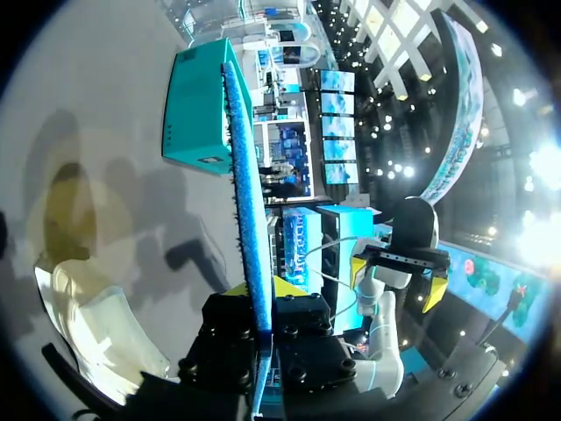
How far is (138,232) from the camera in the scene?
25.1 cm

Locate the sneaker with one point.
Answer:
(96, 320)

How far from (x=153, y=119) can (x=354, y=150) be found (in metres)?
7.33

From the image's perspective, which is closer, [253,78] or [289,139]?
[253,78]

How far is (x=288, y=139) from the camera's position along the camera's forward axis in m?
6.53

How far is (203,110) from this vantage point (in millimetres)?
307

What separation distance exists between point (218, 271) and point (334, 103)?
7499 millimetres

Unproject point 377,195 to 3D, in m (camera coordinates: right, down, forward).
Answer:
(3.847, -0.557, 6.199)

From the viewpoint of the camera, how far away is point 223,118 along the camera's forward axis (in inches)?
12.11

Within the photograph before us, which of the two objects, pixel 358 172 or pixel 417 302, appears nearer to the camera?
pixel 417 302

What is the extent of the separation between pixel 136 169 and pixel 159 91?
185mm

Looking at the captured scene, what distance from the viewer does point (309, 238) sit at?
2659 mm

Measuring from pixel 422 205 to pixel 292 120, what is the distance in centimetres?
702.9

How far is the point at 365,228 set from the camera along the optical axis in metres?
2.24

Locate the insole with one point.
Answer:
(248, 193)

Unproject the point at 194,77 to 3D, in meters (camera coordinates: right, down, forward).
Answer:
(-0.177, -0.290, 0.301)

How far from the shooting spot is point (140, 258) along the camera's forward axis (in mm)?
246

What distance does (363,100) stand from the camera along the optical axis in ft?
19.34

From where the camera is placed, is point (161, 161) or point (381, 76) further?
point (381, 76)
